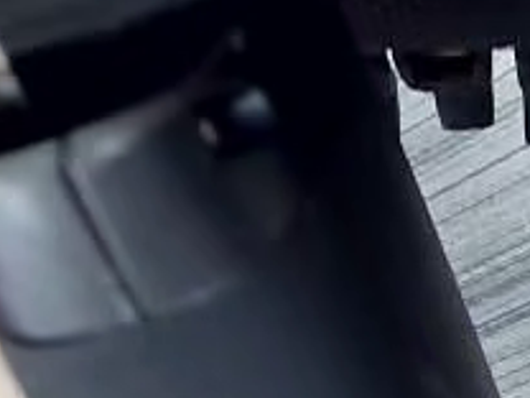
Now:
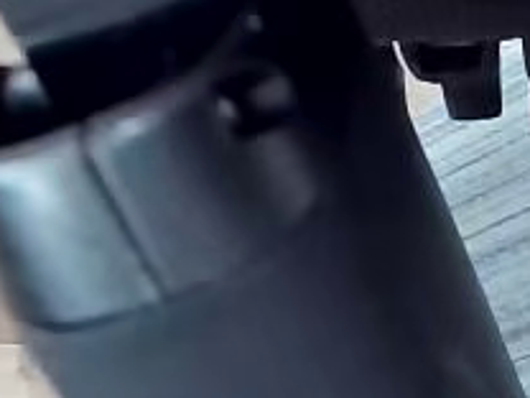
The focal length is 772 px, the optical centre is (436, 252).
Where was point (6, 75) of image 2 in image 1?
on the gripper
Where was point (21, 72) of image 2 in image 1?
on the gripper
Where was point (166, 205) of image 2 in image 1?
moved
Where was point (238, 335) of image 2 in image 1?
on the gripper
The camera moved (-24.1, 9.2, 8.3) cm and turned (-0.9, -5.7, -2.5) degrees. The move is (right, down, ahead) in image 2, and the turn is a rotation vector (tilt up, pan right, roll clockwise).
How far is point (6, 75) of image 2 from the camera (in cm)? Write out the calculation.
In image 1: it moves with the camera, so can't triangulate
Depth ≈ 5.3 cm
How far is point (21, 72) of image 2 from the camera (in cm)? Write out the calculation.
In image 1: it moves with the camera, so can't triangulate
Depth ≈ 5.2 cm
